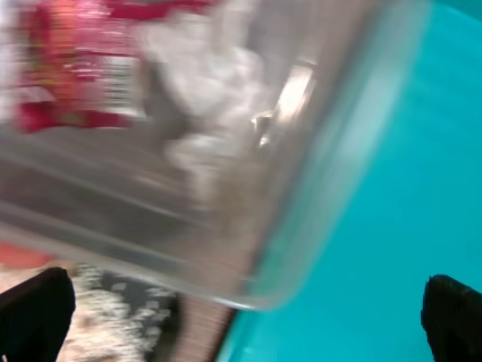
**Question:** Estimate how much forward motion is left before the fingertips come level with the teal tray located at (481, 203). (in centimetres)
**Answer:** About 14.9 centimetres

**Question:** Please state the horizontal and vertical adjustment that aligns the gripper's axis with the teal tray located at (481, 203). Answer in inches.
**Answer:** Right by 6.5 inches / down by 2.8 inches

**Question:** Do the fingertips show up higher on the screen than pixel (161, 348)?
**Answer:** Yes

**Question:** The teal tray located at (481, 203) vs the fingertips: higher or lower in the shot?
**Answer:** Higher

